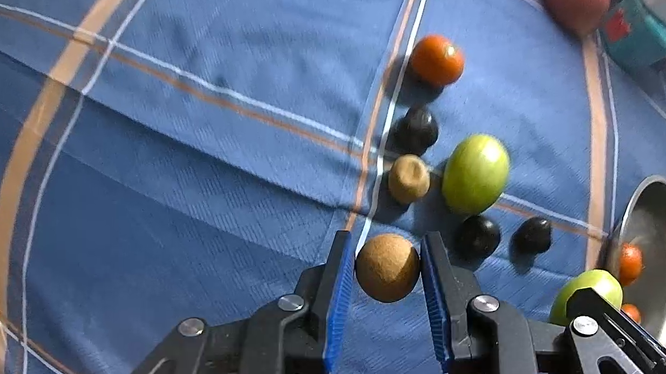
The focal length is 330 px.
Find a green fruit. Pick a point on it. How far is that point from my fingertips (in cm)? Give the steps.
Where the fingertips would meet: pixel (382, 238), depth ≈ 13.1 cm
Green fruit: pixel (478, 166), depth ≈ 18.4 cm
Ahead = object depth − fingertip depth = 18.4 − 13.1 = 5.3 cm
Right of the fingertips ≈ 5.5 cm
Down from the fingertips ≈ -2.7 cm
Distance = √(ahead² + right² + down²) = √(5.3² + 5.5² + (-2.7)²) = 8.1 cm
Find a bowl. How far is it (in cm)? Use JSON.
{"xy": [654, 222], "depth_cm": 28.7}
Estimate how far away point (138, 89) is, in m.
0.161
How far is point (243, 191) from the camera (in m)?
0.169
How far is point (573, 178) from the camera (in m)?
0.249
